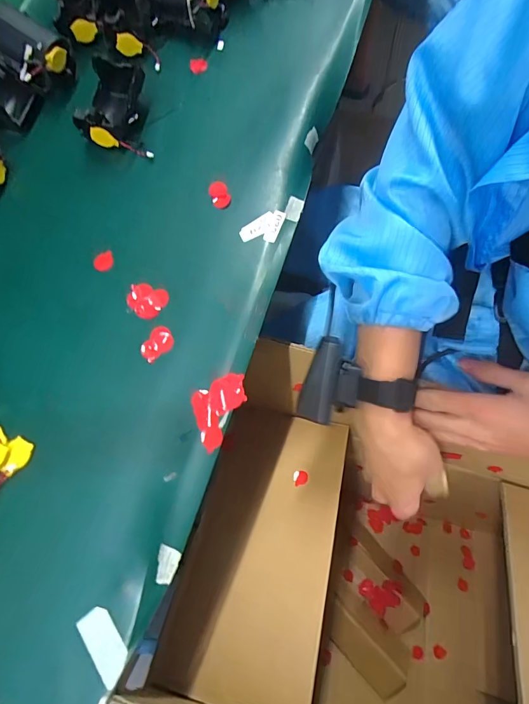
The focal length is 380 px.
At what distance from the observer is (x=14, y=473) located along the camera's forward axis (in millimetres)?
279

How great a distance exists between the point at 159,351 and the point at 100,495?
4.32 inches

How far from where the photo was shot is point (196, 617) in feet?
1.206

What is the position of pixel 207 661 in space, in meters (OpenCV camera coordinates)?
(-0.049, 0.271, 0.347)

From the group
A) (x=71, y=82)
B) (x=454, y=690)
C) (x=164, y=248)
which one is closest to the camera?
(x=164, y=248)

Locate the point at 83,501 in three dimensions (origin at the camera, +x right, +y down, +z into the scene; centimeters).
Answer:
(-12.6, 10.4, 27.5)

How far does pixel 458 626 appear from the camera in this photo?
55.4cm

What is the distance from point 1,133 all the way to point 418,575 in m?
0.778

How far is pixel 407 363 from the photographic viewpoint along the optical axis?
1.006 ft

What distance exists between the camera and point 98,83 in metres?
0.361

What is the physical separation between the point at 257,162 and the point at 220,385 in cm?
20.6

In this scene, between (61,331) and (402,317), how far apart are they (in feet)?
0.889

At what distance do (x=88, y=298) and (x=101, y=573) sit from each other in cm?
20.2

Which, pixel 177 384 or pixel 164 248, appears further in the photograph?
pixel 164 248

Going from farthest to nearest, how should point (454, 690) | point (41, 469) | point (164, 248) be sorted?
point (454, 690)
point (164, 248)
point (41, 469)

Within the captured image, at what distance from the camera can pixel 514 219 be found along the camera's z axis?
25.4 cm

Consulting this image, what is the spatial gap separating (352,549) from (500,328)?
411 millimetres

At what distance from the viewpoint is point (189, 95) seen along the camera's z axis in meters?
0.365

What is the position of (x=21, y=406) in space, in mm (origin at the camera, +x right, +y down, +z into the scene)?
(-184, 40, 296)

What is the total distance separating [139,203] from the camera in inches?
13.23

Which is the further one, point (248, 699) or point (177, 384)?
point (248, 699)

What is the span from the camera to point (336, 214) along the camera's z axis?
0.519 meters
